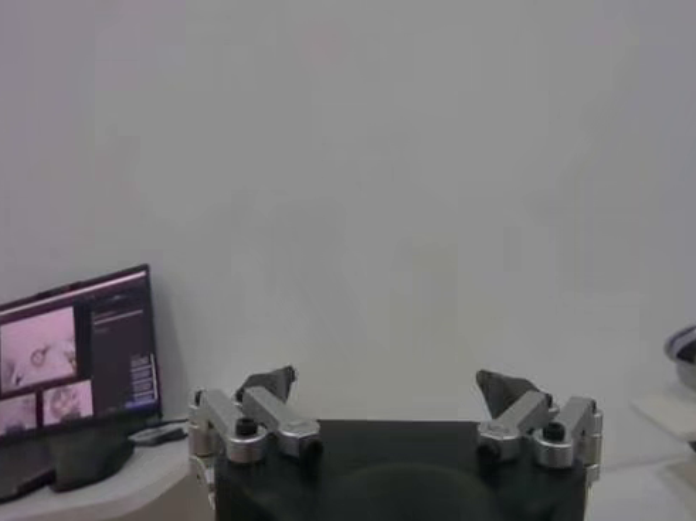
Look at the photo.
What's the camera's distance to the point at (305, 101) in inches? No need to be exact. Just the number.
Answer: 30
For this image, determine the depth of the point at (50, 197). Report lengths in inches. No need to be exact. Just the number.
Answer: 35
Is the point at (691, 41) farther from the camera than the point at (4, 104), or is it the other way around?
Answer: point at (4, 104)
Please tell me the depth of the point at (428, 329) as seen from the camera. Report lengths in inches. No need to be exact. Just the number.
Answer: 27
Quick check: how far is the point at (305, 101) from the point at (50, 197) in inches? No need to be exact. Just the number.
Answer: 20
